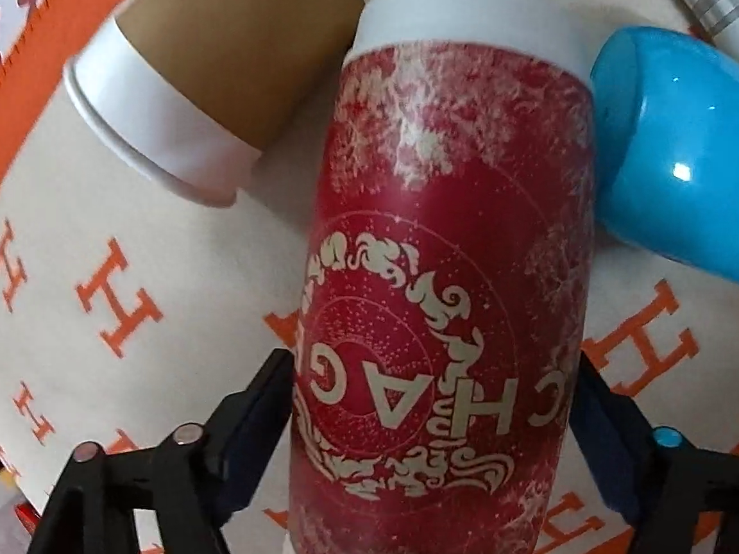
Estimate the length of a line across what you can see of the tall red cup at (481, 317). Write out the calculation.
Actual size ≈ 6.5 cm
Edge pixels: (302, 295), (581, 330)
Size in pixels = √((581 − 302)² + (330 − 295)²) = 281 px
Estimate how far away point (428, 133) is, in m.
0.07
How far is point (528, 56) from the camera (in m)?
0.07
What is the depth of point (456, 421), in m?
0.07
